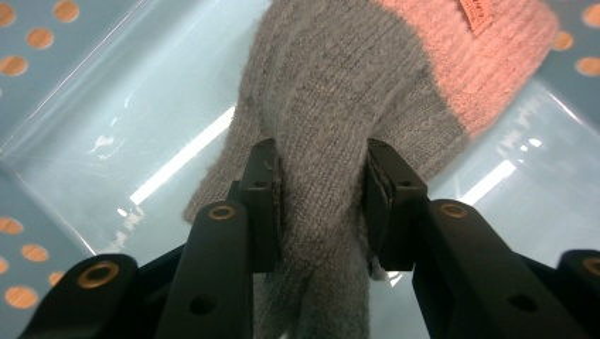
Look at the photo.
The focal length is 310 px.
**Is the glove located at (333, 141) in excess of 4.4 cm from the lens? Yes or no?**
Yes

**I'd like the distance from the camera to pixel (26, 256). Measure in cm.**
I'd say 11.4 cm.

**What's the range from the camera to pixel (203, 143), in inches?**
Pixel (203, 143) sits about 5.5 in away.

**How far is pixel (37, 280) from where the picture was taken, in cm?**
I'd estimate 10.9 cm.

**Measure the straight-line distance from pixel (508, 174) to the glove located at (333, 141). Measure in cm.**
9.3 cm or so.

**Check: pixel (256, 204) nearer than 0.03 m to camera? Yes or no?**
No

